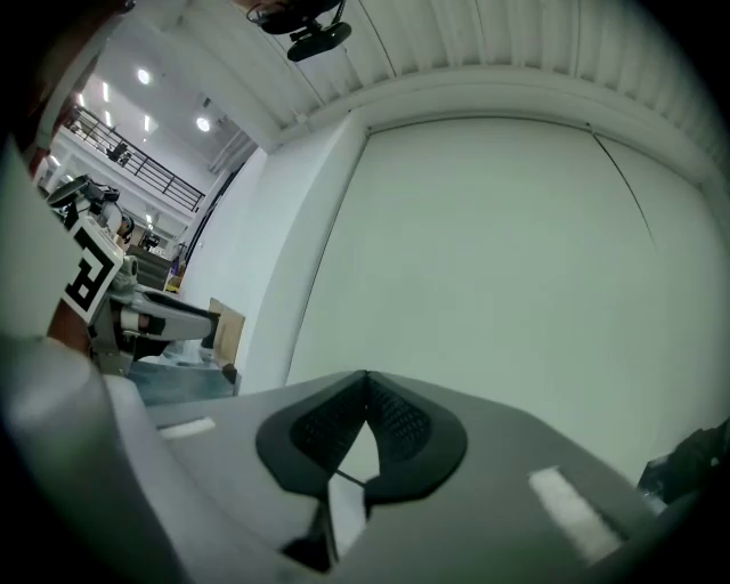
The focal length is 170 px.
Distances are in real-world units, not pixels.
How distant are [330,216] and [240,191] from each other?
1.559 metres

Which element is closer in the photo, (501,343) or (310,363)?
(501,343)

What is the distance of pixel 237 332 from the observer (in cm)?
63.0

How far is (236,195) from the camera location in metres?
1.523

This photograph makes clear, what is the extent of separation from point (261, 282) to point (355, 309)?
0.414m

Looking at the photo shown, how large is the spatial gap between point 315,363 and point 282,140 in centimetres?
216.7

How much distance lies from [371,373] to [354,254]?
69.6 centimetres

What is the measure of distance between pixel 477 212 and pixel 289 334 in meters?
0.958

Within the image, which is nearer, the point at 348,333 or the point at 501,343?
the point at 501,343

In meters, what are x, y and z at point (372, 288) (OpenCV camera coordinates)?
(0.019, -0.001, 0.674)

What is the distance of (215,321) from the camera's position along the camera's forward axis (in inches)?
24.52

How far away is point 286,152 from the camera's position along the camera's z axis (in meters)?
1.271

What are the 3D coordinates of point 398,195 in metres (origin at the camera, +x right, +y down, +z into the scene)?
(0.151, -0.453, 0.775)

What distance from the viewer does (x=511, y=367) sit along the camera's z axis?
0.394m

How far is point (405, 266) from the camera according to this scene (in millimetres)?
644

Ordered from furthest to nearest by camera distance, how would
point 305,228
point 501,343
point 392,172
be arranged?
1. point 392,172
2. point 305,228
3. point 501,343

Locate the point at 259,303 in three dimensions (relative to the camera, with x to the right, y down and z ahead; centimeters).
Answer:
(-43.3, 6.3, 62.3)

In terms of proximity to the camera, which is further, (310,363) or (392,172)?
(392,172)

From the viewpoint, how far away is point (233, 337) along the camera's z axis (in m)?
0.636

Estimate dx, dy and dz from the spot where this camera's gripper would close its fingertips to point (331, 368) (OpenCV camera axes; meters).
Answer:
(-0.136, 0.266, 0.529)

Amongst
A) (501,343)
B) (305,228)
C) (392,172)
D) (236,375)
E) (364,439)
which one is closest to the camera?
(501,343)

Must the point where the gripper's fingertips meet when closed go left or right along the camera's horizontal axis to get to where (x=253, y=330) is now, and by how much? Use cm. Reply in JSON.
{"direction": "left", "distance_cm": 43.6}

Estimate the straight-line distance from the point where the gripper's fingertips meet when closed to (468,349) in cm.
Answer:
49.7

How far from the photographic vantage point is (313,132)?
1204mm

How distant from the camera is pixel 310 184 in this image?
763mm

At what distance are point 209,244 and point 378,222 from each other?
1.816 metres

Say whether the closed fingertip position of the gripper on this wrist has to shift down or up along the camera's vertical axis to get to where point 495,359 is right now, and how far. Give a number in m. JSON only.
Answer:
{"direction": "down", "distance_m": 0.161}
